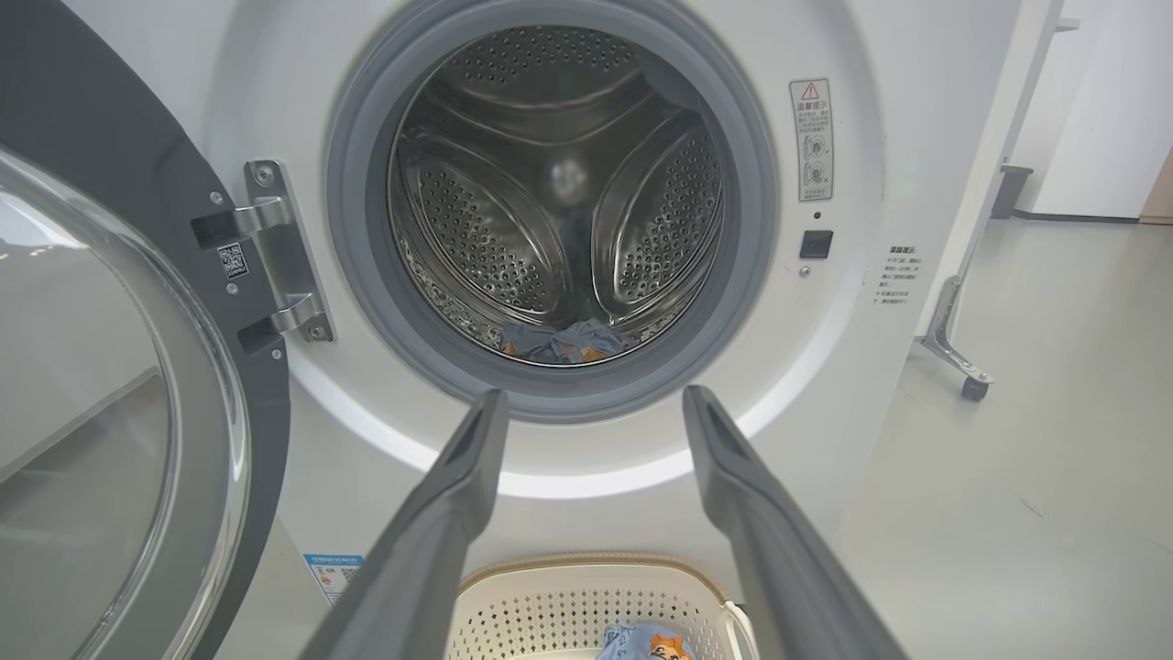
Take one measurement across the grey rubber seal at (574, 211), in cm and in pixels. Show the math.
Physical span ≈ 31.5 cm
Edge pixels: (328, 211), (779, 211)
Span in the image = 779 − 328 = 451 px
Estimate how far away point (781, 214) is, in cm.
31.6
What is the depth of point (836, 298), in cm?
33.3
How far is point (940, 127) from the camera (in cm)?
27.4
